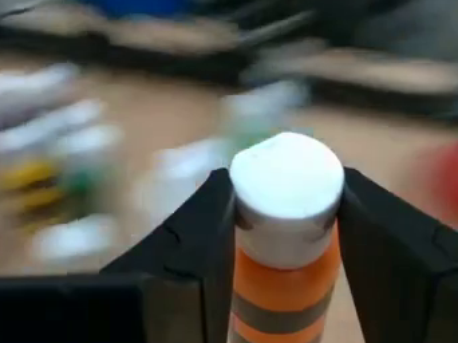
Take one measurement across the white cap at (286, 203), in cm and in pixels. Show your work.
Actual size ≈ 3.1 cm
Opposite edges: (286, 133), (286, 268)
Size in the image = 268 - 133 = 135 px
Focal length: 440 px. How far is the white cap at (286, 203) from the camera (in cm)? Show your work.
Distance = focal length × actual size / size in the image = 440 × 3.1 / 135 = 10.1 cm
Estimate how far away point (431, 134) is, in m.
0.600
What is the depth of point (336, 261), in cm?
10.8
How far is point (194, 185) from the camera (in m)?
0.250
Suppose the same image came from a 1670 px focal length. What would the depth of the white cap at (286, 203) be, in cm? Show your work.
Distance = focal length × actual size / size in the image = 1670 × 3.1 / 135 = 38.3 cm
